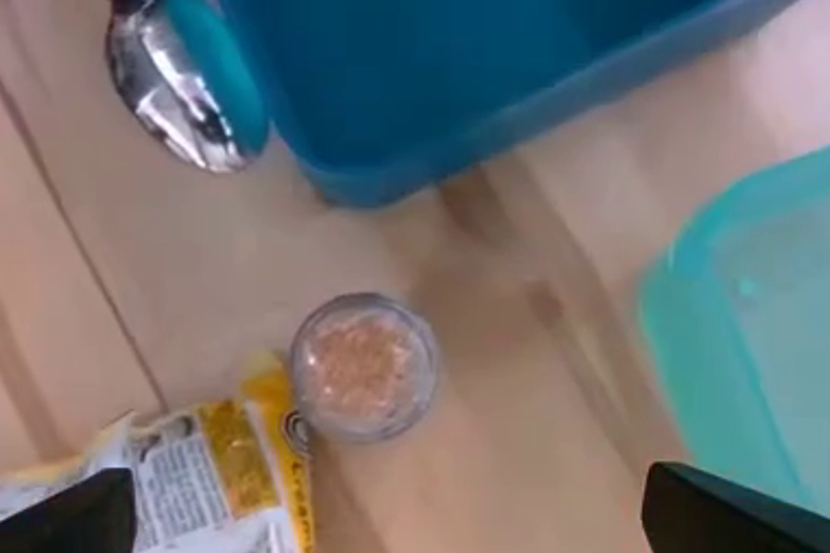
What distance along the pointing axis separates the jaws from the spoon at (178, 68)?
15.9 cm forward.
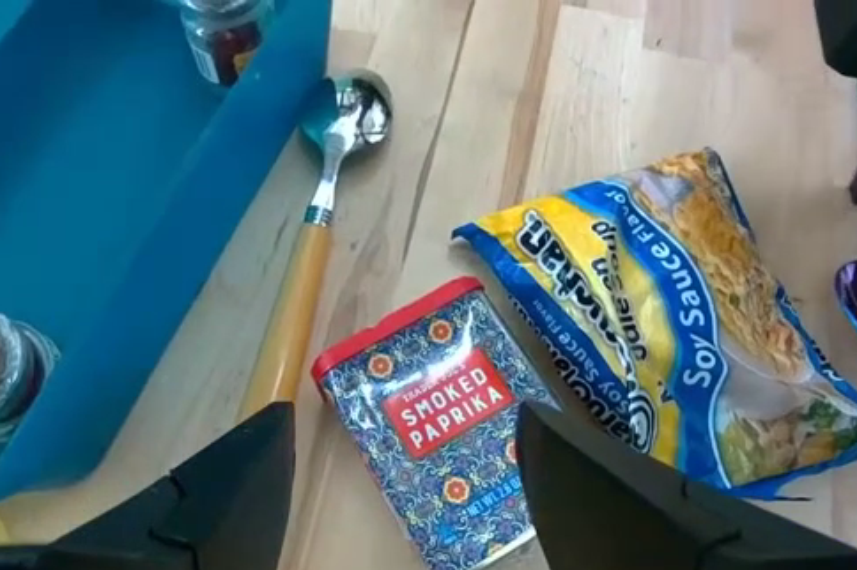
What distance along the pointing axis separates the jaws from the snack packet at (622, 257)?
10.4 cm forward.
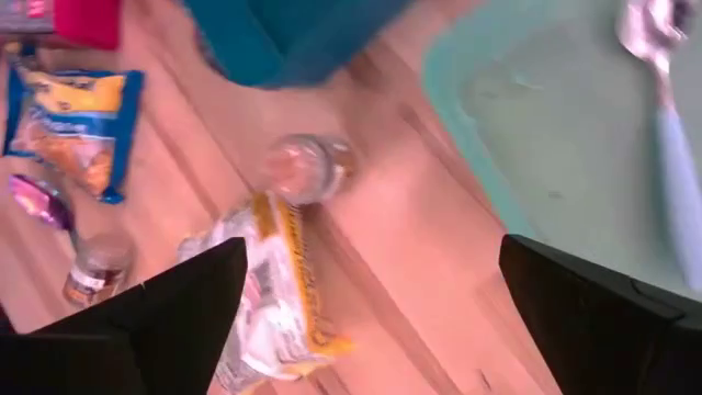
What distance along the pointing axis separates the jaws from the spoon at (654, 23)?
9.0 cm forward.
